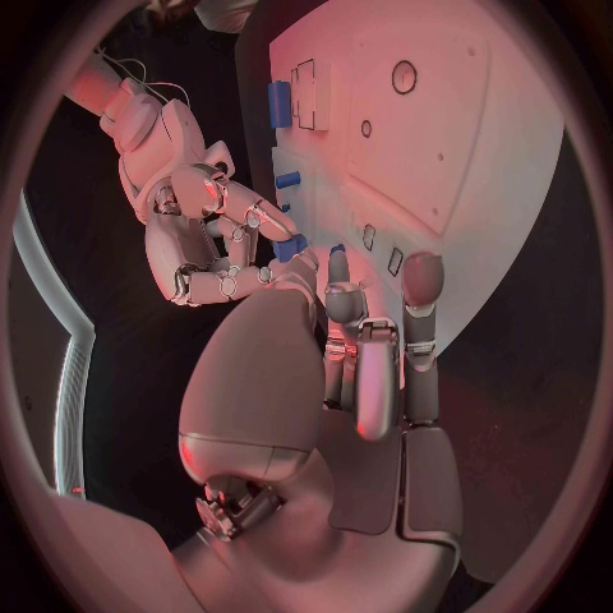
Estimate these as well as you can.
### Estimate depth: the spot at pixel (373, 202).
About 14.4 cm.

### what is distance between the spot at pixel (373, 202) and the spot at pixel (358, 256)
About 5.9 cm.

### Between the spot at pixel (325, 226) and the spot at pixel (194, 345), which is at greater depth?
The spot at pixel (194, 345).

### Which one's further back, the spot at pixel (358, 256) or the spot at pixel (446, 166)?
The spot at pixel (358, 256).

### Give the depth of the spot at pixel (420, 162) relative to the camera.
About 8.7 cm.

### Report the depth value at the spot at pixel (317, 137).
About 17.8 cm.

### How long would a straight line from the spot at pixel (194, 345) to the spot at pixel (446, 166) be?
About 98.7 cm.

